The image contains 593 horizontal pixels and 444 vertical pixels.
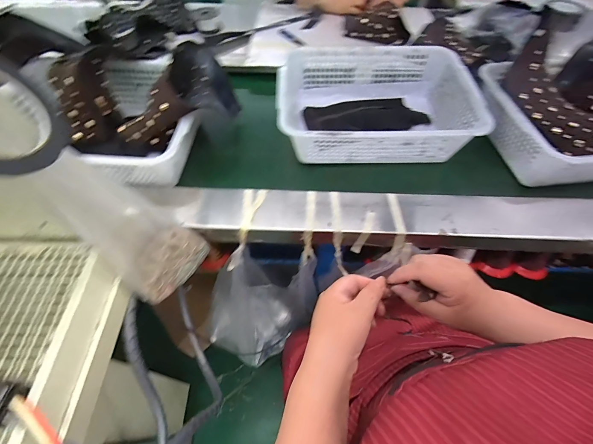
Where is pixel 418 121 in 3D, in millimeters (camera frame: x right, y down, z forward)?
(282, -234, 688)

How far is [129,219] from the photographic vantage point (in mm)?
401

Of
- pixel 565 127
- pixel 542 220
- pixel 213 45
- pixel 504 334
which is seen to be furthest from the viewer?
pixel 213 45

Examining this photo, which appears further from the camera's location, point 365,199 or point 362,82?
point 362,82

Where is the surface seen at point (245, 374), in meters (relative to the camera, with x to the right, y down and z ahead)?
(-0.177, 0.529, 1.026)

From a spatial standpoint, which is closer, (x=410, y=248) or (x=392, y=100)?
(x=410, y=248)

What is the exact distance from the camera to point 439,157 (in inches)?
24.03

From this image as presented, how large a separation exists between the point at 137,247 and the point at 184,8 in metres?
0.902

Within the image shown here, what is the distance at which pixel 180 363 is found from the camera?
3.284ft

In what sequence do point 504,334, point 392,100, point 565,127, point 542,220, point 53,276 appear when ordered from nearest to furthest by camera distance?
point 504,334 → point 53,276 → point 542,220 → point 565,127 → point 392,100

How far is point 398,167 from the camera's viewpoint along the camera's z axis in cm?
63.2

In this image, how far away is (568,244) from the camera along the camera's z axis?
50.2 cm

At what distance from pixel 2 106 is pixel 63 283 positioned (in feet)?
0.790

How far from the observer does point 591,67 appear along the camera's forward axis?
0.663 metres

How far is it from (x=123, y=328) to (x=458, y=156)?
0.691m

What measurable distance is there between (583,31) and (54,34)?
1.493 m

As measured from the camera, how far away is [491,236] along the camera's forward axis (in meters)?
0.499

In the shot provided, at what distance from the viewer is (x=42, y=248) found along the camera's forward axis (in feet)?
1.452

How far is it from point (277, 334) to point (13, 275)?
1.779 ft

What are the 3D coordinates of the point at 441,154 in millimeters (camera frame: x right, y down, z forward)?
(294, -136, 600)

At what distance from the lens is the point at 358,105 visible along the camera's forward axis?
711mm

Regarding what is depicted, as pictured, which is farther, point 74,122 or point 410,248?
point 74,122

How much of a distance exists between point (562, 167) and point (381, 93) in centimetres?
40.2
